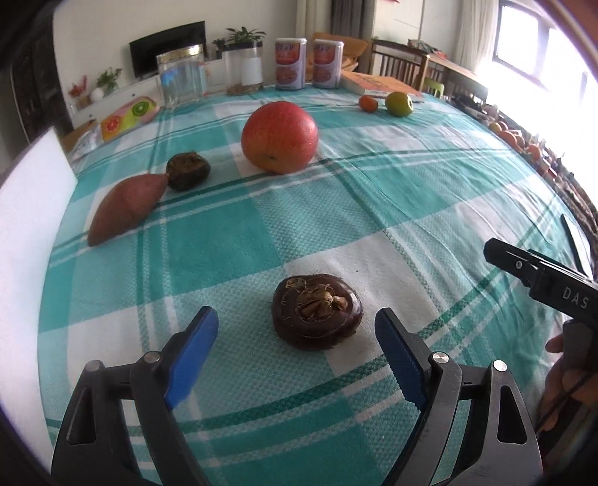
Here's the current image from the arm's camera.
Operator: What's the camera-distance offset of pixel (462, 128) beyond the red apple at (279, 137), in millimeters? Tell me briefly.
Robot: Something like 200 mm.
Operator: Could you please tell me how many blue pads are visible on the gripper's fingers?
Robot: There are two blue pads, one on each finger.
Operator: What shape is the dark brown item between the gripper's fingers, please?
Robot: Round and slightly flattened
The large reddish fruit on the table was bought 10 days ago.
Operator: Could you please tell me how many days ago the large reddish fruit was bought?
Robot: It was bought 10 days ago.
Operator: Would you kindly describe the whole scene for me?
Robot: A gripper is reaching over a table covered with a teal and white checked cloth, with a dark brown round item between its fingers. Farther back on the table are a large reddish fruit, an elongated reddish-brown item and some containers. Beyond the table is a bright room with a black screen, plants, a wooden chair and a window.
Operator: As seen in the photo, which lies farther from the camera: the tangerine at (368, 103) or pixel (157, 278)? Tell me briefly.
Robot: The more distant is the tangerine at (368, 103).
Operator: At what distance from the camera does pixel (336, 329) appear, in millimeters? Tell me briefly.
Robot: About 102 mm.
Operator: From the camera, how far is the sweet potato at (125, 211), in millimeters? Tell me briefly.
Robot: It's roughly 143 mm from the lens.
